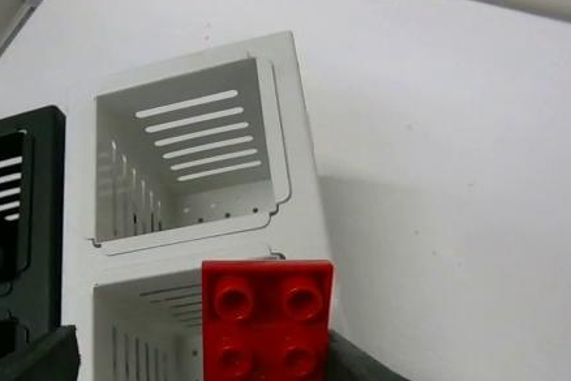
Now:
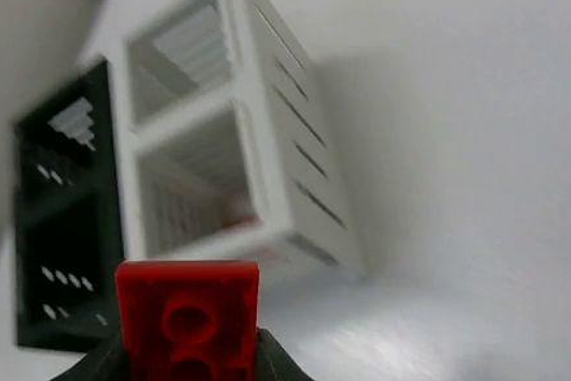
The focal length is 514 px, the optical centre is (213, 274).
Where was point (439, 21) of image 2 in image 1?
[465, 172]
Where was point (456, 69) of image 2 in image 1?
[482, 235]
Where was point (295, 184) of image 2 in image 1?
out of view
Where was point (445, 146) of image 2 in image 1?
[464, 325]
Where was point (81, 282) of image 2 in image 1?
out of view
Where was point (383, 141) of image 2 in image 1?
[389, 298]
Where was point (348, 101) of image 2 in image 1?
[348, 234]
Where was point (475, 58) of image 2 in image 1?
[504, 228]
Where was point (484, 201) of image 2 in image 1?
out of view
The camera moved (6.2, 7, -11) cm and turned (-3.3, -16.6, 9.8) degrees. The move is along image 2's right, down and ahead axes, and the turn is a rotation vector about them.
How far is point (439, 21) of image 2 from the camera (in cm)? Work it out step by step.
In image 1: (465, 172)
Lens distortion: small
Without the rotation = (465, 172) rotated by (3.3, 16.6, -9.8) degrees = (662, 49)
Parallax in x = 662 − 439 = 223 px
Pixels from centre = 662 − 213 = 449 px
Depth = (focal length × move right − pixels from centre × move ahead) ÷ parallax = (514 × 6.2 − 449 × (-11)) ÷ 223 = (3186.8 − (-4939)) ÷ 223 = 8125.8 ÷ 223 = 36.4 cm
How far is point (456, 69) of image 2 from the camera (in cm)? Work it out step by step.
In image 1: (482, 235)
Lens distortion: small
Without the rotation = (482, 235) rotated by (3.3, 16.6, -9.8) degrees = (699, 121)
Parallax in x = 699 − 456 = 243 px
Pixels from centre = 699 − 213 = 486 px
Depth = (focal length × move right − pixels from centre × move ahead) ÷ parallax = (514 × 6.2 − 486 × (-11)) ÷ 243 = (3186.8 − (-5346)) ÷ 243 = 8532.8 ÷ 243 = 35.1 cm
